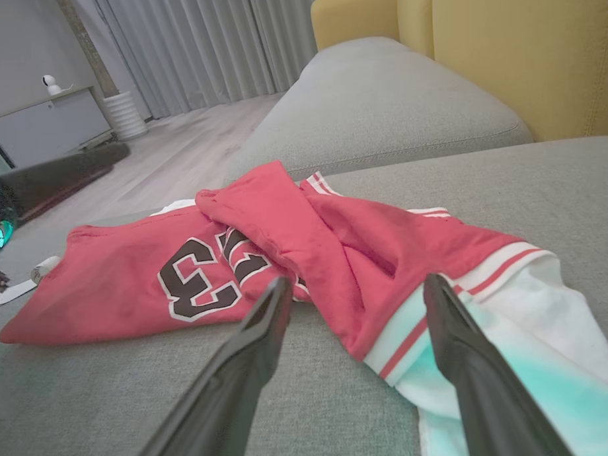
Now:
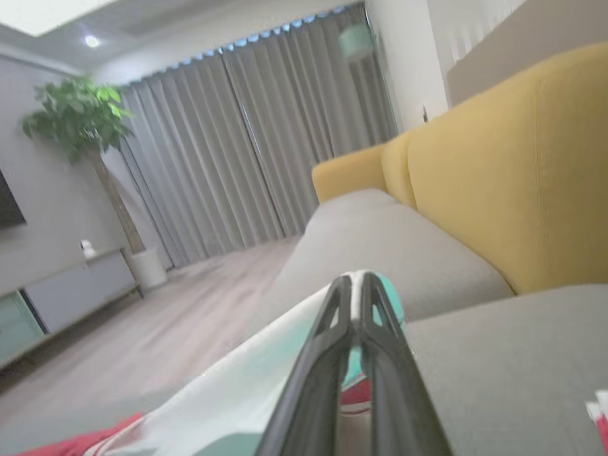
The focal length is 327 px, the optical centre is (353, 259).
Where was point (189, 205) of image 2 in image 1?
[164, 42]
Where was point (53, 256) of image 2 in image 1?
[13, 91]
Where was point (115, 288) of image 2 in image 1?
[88, 134]
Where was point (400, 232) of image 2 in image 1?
[414, 77]
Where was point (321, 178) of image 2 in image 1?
[322, 14]
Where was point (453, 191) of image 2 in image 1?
[489, 22]
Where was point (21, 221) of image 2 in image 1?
out of view
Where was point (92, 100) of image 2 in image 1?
out of view
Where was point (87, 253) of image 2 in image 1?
[52, 90]
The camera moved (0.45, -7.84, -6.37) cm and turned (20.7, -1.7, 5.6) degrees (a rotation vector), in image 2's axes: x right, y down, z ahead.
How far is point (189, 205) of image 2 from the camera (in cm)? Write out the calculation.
In image 1: (164, 42)
Lens distortion: too large to triangulate
Depth ≈ 373.7 cm
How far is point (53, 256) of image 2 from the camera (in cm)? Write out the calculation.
In image 1: (13, 91)
Lens distortion: too large to triangulate
Depth ≈ 243.6 cm
